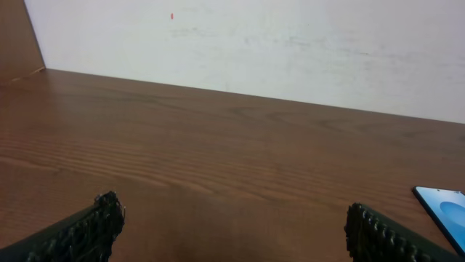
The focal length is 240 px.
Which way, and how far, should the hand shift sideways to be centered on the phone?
Right by 0.303 m.

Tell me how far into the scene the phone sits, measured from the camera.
0.338 m.

